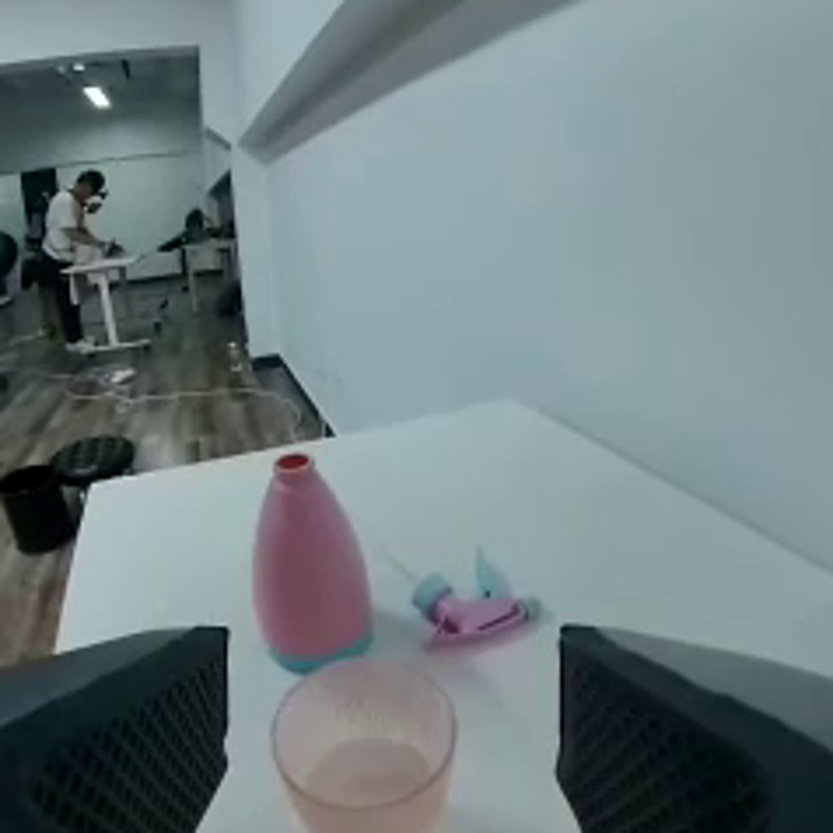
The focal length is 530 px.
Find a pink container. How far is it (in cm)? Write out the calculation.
Position in the image: (309, 582)
Endpoints: (253, 570), (357, 553)
Size in pixels = √((357 - 253)² + (570 - 553)²) = 105 px
Real size ≈ 6.9 cm
Distance from the camera = focal length · real size / size in pixels = 530 · 6.9 / 105 = 34.8 cm
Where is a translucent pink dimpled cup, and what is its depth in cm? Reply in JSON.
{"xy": [365, 733], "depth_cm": 22.9}
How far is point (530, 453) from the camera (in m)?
0.636
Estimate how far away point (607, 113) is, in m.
0.588
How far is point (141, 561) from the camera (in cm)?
46.4
